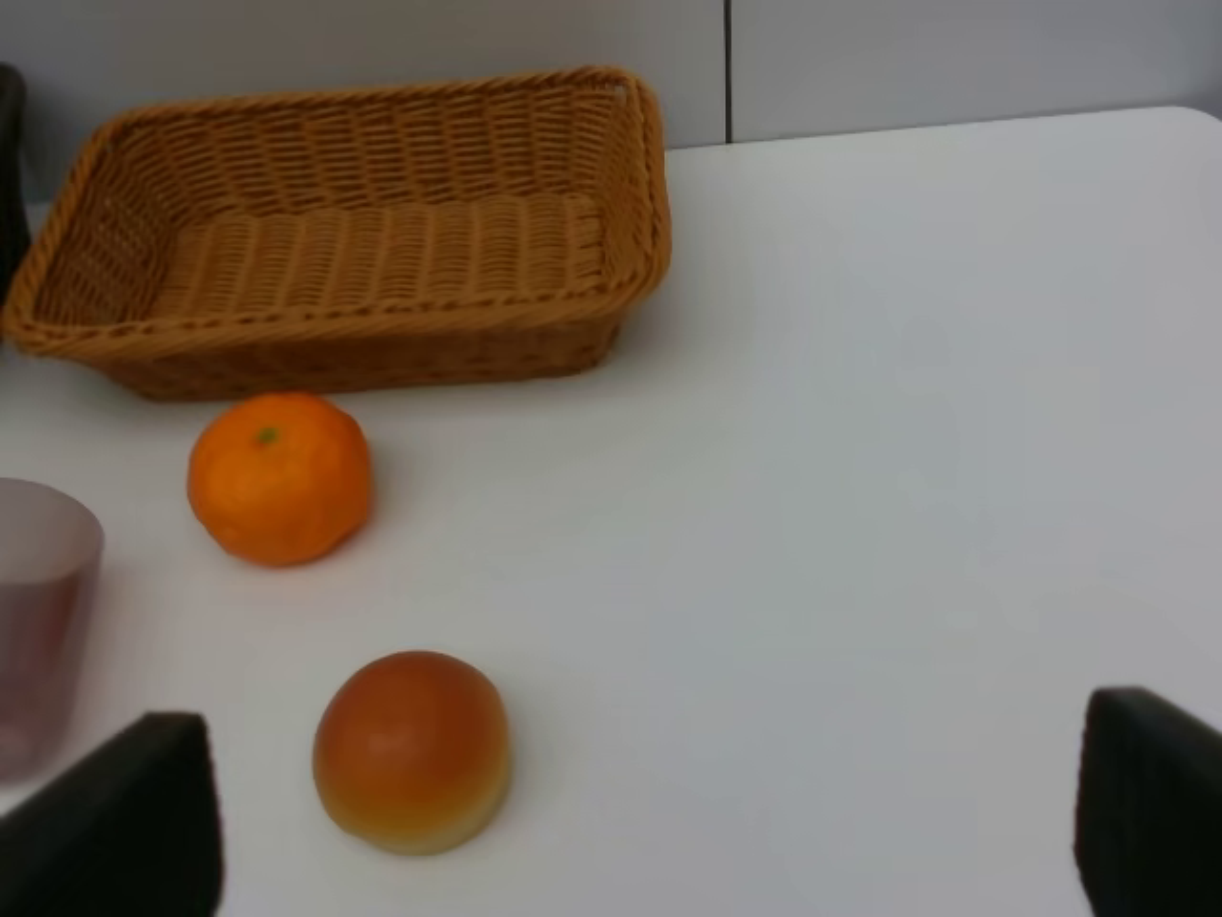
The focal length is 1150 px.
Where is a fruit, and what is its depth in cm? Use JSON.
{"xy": [281, 476], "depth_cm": 43.7}
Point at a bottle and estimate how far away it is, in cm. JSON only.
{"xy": [48, 533], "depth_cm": 44.4}
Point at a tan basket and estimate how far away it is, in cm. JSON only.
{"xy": [447, 230], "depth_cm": 58.5}
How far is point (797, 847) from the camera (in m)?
0.369
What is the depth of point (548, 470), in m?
0.487
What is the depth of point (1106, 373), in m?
0.495
